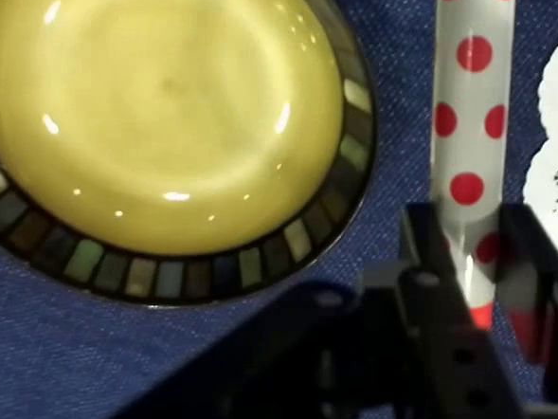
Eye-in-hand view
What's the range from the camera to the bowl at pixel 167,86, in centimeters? about 34.0 cm
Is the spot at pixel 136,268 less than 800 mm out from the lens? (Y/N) Y
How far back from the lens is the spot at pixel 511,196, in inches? about 14.6 in
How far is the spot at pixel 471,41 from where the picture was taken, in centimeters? about 15.2 cm
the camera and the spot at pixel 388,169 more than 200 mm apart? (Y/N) Y
